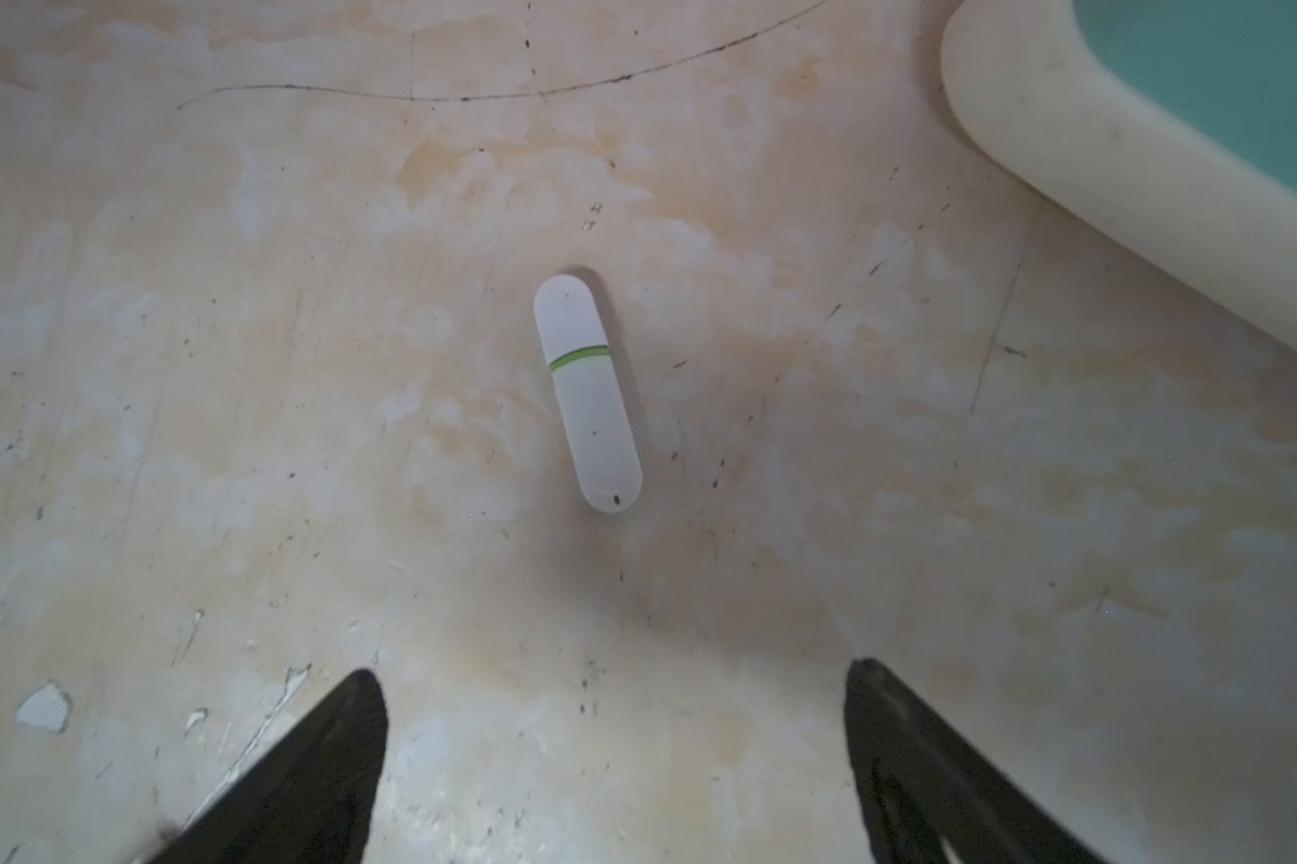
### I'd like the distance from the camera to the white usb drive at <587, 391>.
14.4 centimeters.

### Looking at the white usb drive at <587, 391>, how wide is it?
1.7 centimeters.

